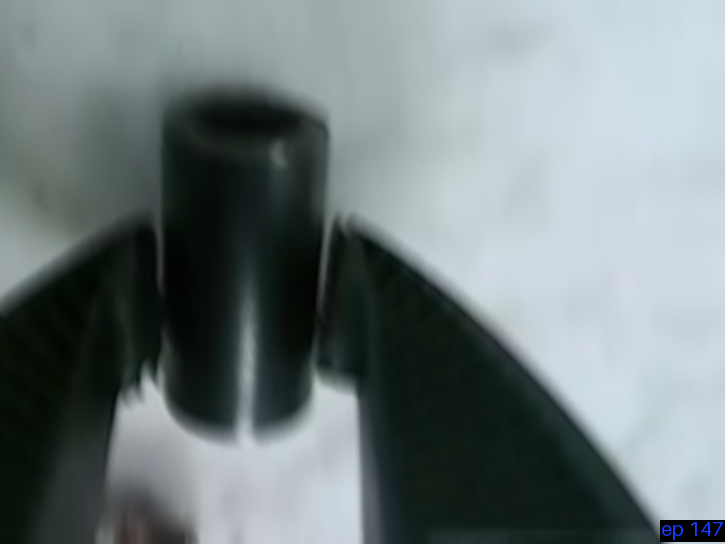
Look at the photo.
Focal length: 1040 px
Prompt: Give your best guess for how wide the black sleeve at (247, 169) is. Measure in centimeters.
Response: 1.9 centimeters

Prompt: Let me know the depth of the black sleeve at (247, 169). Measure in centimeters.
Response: 11.6 centimeters

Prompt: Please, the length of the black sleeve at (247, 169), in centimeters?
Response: 4.3 centimeters

